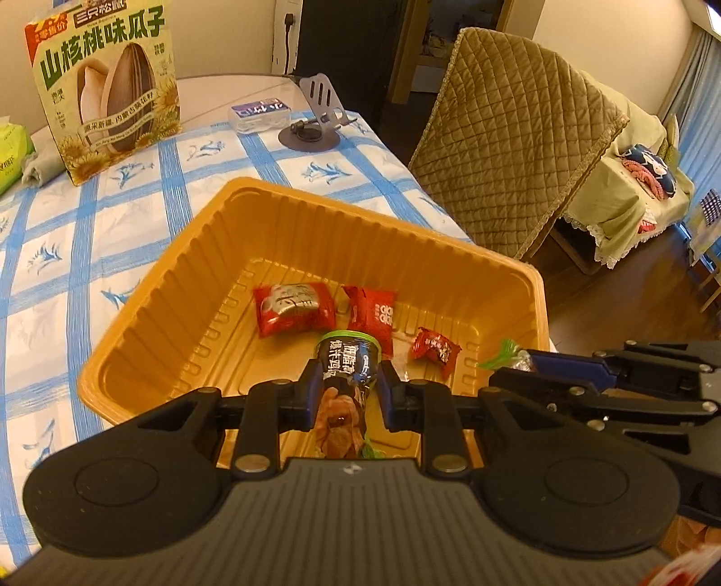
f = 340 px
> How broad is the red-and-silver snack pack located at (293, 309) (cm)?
Looks like 4 centimetres.
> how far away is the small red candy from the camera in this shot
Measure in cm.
I'd say 24 centimetres.
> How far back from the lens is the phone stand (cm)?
Around 38 centimetres.
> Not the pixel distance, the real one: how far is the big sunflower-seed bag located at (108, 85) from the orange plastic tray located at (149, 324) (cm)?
About 33 centimetres, straight-line.
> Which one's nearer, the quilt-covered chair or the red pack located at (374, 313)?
The red pack is in front.
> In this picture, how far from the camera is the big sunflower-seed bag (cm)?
Maybe 28 centimetres.
